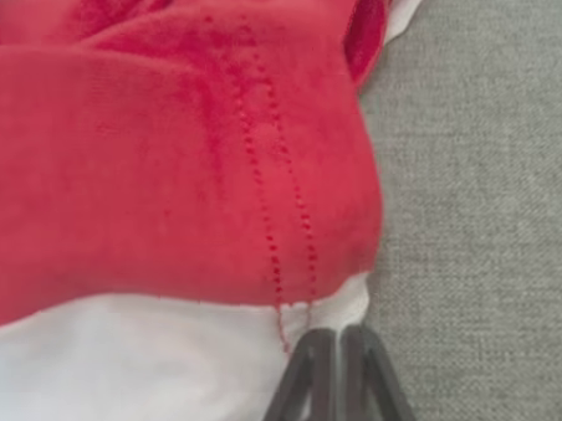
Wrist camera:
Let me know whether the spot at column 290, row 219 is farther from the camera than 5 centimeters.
Yep

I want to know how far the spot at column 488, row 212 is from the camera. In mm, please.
119 millimeters

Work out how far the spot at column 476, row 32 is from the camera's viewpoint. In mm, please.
163 millimeters

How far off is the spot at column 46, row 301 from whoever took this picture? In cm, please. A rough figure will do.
10 centimeters

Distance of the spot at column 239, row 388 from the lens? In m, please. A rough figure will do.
0.09 meters

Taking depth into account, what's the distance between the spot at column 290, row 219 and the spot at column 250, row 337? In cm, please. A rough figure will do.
2 centimeters

